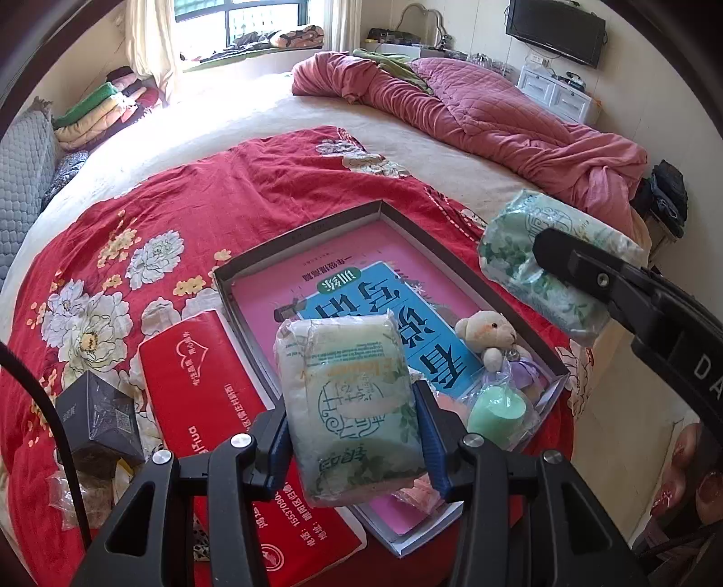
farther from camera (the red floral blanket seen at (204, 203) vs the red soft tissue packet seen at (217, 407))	The red floral blanket.
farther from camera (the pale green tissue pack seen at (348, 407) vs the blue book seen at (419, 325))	The blue book.
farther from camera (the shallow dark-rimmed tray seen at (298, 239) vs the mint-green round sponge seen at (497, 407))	The shallow dark-rimmed tray.
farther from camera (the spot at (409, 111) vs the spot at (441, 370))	The spot at (409, 111).
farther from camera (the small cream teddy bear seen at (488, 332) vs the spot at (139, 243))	The spot at (139, 243).
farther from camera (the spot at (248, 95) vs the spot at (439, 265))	The spot at (248, 95).
